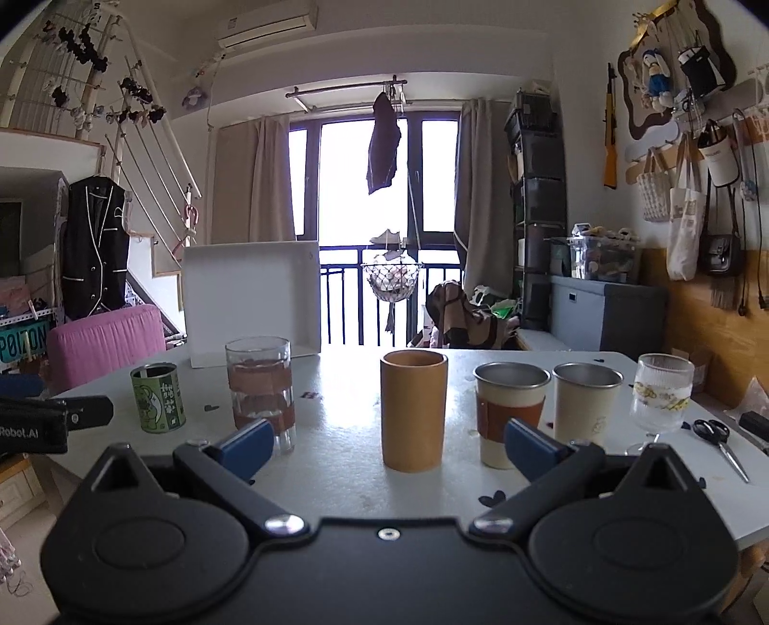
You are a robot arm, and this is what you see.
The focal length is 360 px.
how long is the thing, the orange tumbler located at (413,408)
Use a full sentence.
At full length, the orange tumbler located at (413,408) measures close to 13.4 cm.
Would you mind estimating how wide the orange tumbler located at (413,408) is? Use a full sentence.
Width-wise, the orange tumbler located at (413,408) comes in at 6.5 cm.
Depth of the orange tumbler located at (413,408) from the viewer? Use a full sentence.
From where the picture was taken, the orange tumbler located at (413,408) is about 34.2 cm away.
